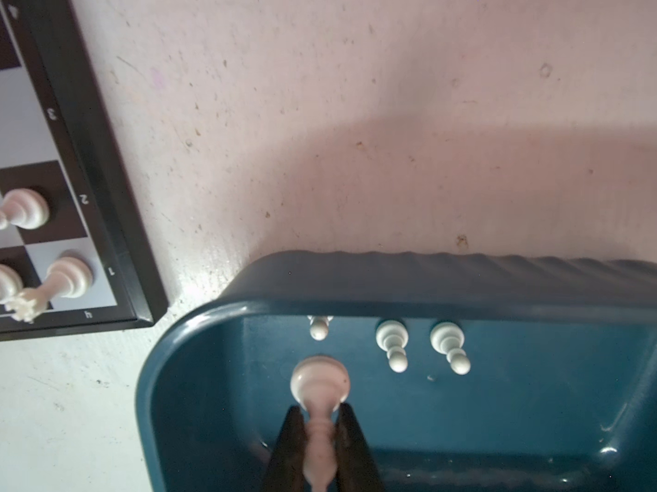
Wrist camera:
Should the gripper move to the right or to the left in order to pull away from the dark teal plastic tray at column 609, row 415?
Answer: Left
Quick check: is the white pawn at column 23, row 211 more than 12in away from the fingertips on the gripper, as the crow flies? (Y/N)
Answer: N
To get to the white pawn at column 23, row 211, what vertical direction in the photo does the dark teal plastic tray at column 609, row 415 need to move in?
Answer: Up
Looking at this image, if the gripper moves 1in forward, will the fingertips stop short of the dark teal plastic tray at column 609, row 415? (Y/N)
Answer: Y
